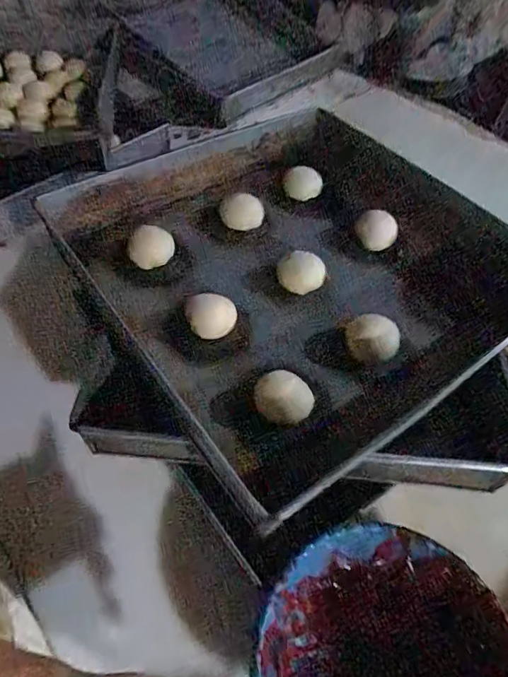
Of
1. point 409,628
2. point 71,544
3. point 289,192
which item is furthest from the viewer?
point 289,192

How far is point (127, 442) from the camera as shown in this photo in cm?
39.0

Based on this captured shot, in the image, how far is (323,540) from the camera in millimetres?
402

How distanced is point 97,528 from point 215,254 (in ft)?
1.052

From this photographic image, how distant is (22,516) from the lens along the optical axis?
0.462 meters

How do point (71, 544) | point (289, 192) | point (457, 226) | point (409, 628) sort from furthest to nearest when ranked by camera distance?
point (289, 192) → point (457, 226) → point (71, 544) → point (409, 628)

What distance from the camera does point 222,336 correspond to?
441 mm

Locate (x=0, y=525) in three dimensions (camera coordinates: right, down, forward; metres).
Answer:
(-0.262, 0.193, 0.454)

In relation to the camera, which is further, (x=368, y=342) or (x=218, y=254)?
(x=218, y=254)

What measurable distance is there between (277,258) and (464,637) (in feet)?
1.313

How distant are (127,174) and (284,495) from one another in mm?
387

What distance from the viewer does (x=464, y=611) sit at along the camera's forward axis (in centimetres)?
37.5

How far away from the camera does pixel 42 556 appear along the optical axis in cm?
44.9

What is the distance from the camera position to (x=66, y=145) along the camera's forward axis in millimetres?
438

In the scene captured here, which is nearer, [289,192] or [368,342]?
[368,342]

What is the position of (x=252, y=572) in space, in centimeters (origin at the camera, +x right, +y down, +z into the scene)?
(-0.2, 22.2, 41.8)

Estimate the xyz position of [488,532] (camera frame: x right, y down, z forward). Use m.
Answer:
(0.302, 0.250, 0.566)

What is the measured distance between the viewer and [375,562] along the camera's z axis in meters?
0.402

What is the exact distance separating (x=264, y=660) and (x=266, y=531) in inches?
3.92

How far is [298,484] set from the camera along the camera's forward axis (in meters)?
0.418

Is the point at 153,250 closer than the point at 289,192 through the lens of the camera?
Yes

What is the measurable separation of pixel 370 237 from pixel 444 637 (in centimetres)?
40.5

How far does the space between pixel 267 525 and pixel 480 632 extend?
19.5cm
